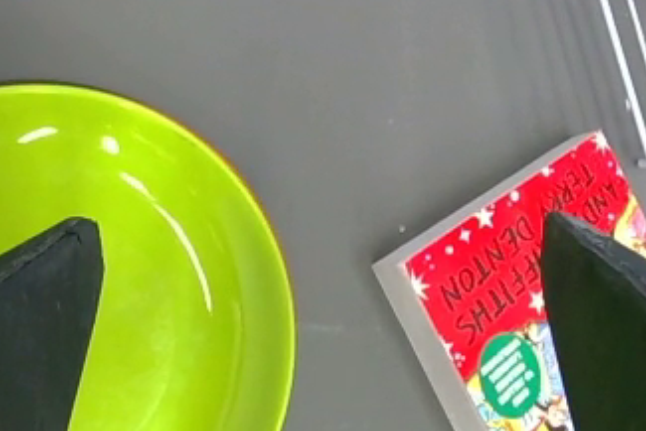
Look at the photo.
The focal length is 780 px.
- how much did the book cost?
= i can't tell the price of the book from this photo.
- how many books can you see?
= there's one book in view.
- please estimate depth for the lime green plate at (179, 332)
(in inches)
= 10.1
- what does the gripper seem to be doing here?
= it seems to be hovering over a table with its jaws open, maybe about to pick up or move the book or the dish, though it's not clear which.
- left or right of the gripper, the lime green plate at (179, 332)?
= left
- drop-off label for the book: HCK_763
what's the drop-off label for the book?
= HCK_763
